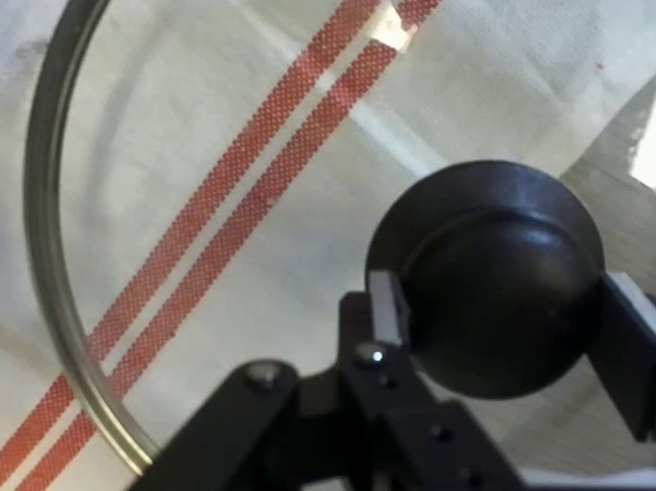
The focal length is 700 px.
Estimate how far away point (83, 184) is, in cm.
24.5
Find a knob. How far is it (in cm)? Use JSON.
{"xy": [487, 271], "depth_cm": 15.8}
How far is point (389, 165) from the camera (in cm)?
24.4
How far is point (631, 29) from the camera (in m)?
0.230
